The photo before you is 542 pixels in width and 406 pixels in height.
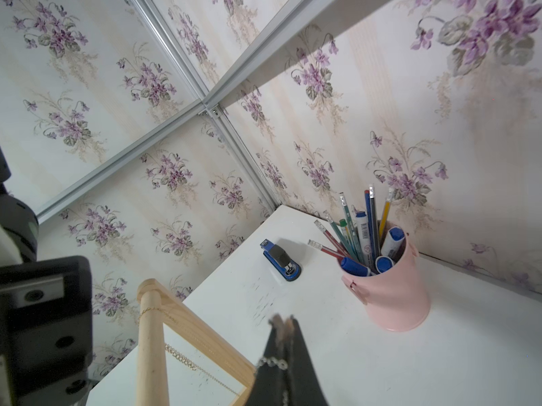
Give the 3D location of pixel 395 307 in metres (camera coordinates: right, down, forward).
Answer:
(0.158, 0.123, 0.281)

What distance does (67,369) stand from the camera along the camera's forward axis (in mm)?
118

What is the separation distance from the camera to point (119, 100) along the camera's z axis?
620 mm

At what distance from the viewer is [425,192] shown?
0.32 meters

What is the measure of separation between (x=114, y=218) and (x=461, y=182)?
0.78 m

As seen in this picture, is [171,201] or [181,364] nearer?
[181,364]

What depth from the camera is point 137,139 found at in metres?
0.65

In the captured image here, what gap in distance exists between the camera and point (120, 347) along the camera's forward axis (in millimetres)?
704

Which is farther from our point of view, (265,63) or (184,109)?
(184,109)

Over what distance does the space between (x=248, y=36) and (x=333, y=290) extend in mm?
458

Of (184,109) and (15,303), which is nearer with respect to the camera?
(15,303)

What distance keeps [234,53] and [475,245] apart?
0.53 metres

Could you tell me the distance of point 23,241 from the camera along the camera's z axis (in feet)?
0.49

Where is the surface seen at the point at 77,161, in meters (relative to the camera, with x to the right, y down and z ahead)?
(-0.490, -0.099, 0.603)

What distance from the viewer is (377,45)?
0.25m

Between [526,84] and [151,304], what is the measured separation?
0.38 metres

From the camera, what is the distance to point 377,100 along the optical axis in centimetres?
29.6
